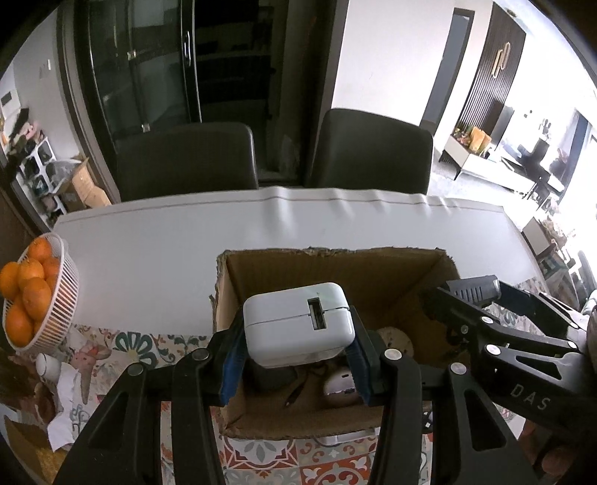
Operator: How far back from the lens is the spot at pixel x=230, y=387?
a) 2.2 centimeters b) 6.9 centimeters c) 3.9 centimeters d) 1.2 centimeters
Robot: b
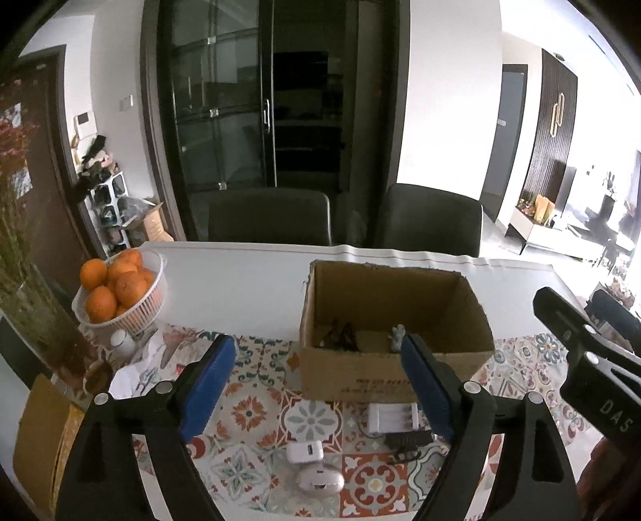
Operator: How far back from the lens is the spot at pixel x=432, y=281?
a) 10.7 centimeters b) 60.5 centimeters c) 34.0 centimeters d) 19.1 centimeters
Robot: c
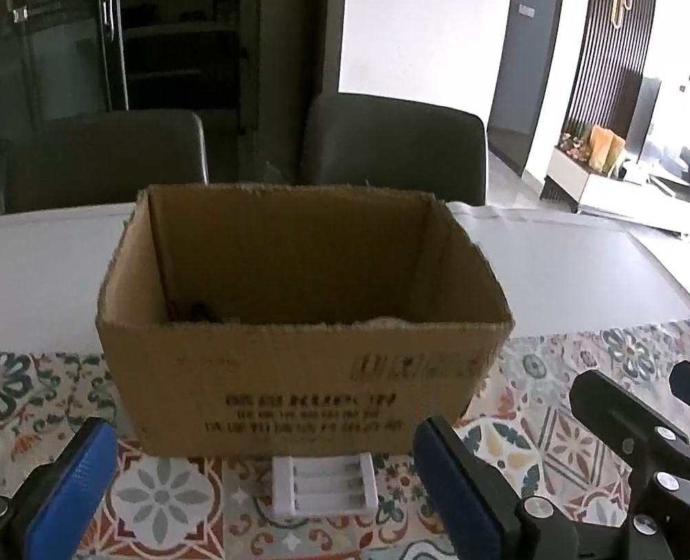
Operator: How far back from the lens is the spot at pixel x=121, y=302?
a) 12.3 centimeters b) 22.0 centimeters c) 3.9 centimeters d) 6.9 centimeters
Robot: b
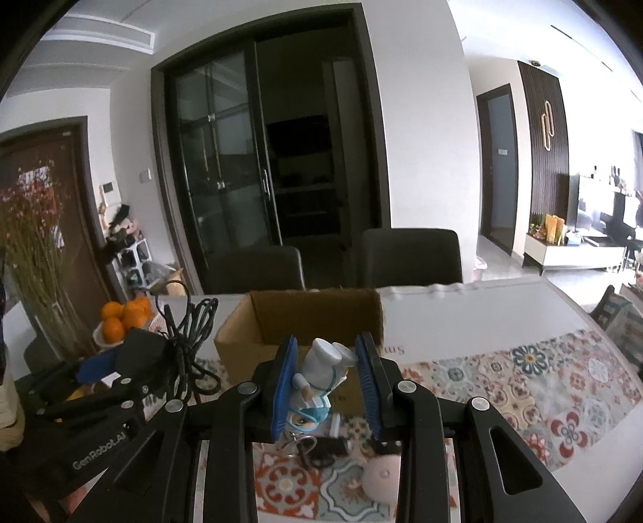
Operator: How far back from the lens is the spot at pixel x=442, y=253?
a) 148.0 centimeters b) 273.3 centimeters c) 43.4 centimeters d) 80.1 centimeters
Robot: d
